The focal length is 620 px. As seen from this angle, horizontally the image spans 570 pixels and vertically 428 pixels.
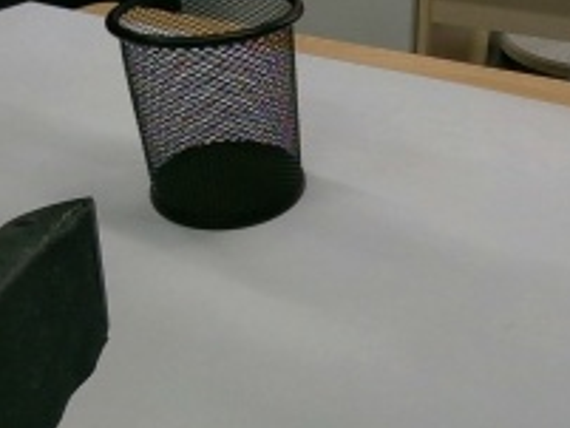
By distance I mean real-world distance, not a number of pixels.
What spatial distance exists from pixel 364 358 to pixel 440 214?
0.104 m

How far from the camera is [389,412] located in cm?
21.1

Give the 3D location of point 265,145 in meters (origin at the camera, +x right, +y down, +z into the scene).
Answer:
(-0.009, -0.032, 0.292)

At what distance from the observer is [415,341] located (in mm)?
237

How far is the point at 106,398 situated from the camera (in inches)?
8.88

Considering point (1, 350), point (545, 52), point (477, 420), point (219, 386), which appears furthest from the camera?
point (545, 52)

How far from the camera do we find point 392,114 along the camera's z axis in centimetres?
40.4

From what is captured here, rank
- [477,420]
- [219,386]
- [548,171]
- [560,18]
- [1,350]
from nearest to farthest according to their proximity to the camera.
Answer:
1. [1,350]
2. [477,420]
3. [219,386]
4. [548,171]
5. [560,18]

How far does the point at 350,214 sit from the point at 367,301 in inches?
2.54

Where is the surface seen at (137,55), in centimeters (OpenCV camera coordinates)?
(-6.3, -6.8, 26.6)

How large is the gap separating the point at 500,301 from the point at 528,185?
0.325 ft

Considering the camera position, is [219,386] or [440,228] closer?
[219,386]

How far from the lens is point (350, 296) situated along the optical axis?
0.261m

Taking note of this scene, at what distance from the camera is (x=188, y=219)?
12.12 inches

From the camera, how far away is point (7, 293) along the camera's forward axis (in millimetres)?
73

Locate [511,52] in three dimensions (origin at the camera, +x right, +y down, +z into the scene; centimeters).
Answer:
(74.3, -52.8, 194.5)

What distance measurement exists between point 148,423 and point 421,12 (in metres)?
1.457

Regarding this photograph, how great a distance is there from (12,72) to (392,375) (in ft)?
1.364

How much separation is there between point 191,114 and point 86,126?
0.542ft

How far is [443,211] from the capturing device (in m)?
0.310

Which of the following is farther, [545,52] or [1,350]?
[545,52]

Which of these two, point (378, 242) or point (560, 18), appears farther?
point (560, 18)

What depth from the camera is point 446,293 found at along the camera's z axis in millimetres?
259
